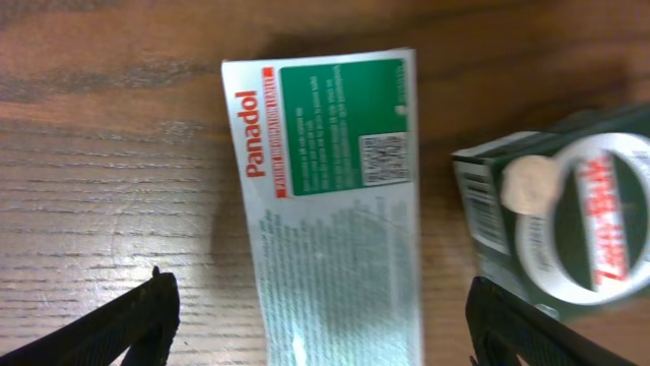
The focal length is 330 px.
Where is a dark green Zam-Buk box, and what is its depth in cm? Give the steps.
Position in the image: (563, 239)
Edges: (550, 130), (594, 307)
Size in pixels = √((594 - 550)² + (307 - 130)²) = 182 px
Real size ≈ 6.0 cm
Distance = focal length · real size / size in pixels = 330 · 6.0 / 182 = 10.9 cm
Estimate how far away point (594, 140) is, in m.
0.098
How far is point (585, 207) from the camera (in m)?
0.100
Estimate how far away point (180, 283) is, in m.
0.116
